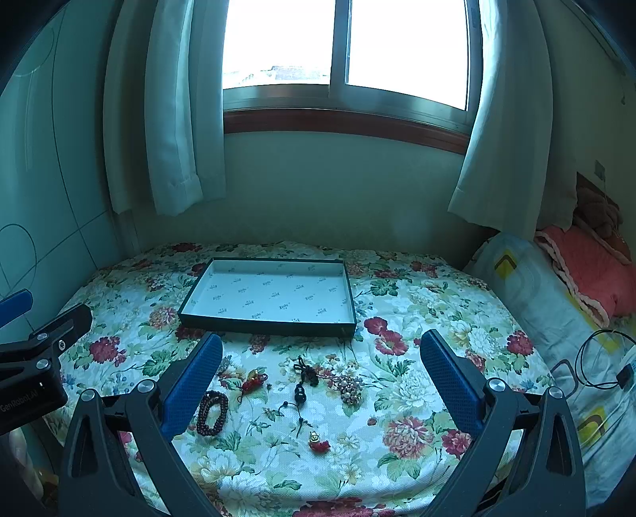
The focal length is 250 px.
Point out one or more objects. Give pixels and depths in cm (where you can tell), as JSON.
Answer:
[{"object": "beads", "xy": [213, 412], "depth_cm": 27.6}, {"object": "small red tassel charm", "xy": [316, 443], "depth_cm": 25.1}, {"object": "black cable", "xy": [596, 358]}, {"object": "black-bead cord", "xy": [301, 392]}, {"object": "pearl brooch", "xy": [350, 388], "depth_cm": 32.8}, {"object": "pink blanket", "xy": [588, 271]}]

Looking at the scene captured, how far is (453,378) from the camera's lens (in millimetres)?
81

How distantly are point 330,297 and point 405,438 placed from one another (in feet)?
1.063

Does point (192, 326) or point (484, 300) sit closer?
point (192, 326)

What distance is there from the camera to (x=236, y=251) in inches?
27.76

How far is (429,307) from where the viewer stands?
0.498 meters

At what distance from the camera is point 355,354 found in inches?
15.34

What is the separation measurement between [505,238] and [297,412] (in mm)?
774

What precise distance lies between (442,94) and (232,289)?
37.37 inches

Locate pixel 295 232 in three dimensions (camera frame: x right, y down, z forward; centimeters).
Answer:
(-8.6, -11.3, 80.3)

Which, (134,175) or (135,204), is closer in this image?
(134,175)

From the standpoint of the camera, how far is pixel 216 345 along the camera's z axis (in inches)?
4.36

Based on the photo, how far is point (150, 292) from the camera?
483mm

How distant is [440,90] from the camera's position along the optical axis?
643 mm

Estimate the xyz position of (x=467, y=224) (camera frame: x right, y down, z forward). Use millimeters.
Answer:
(549, -157, 786)

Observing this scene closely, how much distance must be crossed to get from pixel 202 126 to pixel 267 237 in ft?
1.394

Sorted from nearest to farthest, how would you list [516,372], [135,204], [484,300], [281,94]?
[516,372] → [484,300] → [135,204] → [281,94]

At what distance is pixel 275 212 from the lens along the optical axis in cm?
76.7
